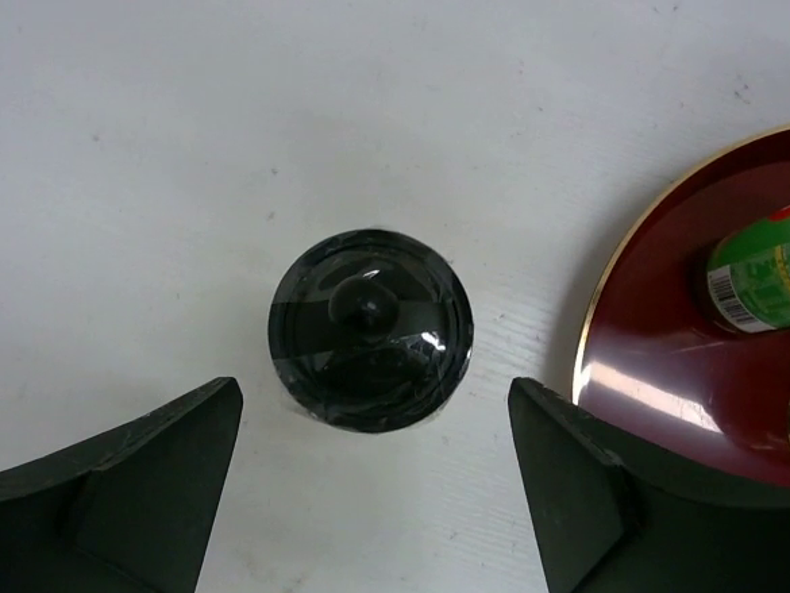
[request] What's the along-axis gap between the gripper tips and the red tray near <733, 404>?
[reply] Still 0.055 metres.
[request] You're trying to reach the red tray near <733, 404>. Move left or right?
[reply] Confirmed: right.
